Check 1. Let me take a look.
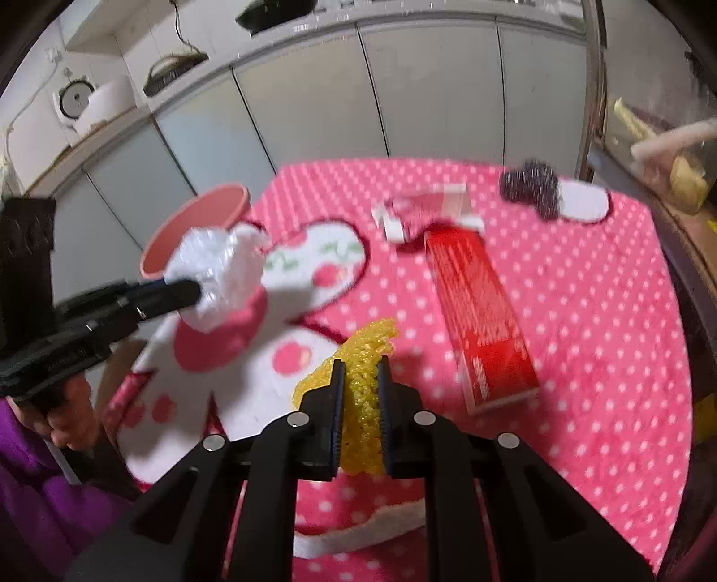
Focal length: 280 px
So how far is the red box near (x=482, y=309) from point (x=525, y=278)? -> About 7 cm.
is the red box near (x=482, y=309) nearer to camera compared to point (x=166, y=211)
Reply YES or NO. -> YES.
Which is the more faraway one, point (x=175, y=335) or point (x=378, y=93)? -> It would be point (x=378, y=93).
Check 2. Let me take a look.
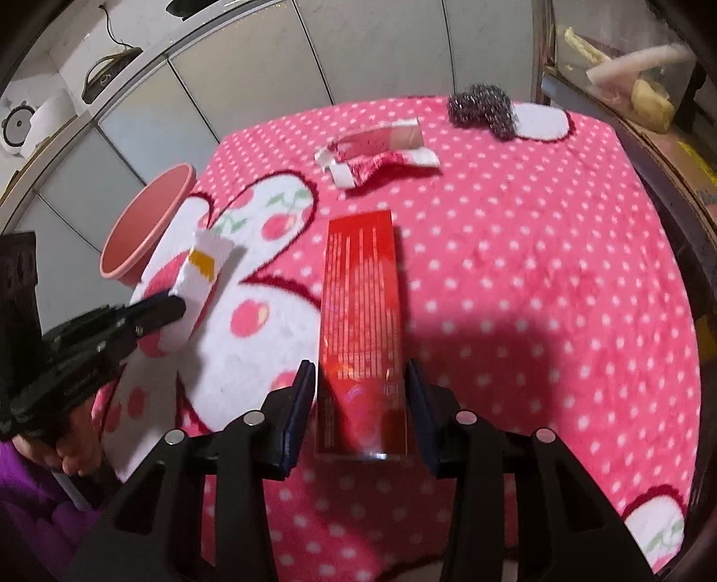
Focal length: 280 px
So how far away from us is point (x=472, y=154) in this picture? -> I'd estimate 20 cm.
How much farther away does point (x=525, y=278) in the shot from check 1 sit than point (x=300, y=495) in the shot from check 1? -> Estimated 6 cm.
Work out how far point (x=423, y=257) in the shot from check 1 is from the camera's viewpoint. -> 23 cm, roughly.
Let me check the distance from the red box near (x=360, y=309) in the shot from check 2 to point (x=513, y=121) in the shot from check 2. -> Roughly 22 cm in a straight line.
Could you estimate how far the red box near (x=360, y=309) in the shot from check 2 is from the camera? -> Approximately 13 cm.
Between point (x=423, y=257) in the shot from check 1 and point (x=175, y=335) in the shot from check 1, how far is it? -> Close to 25 cm.
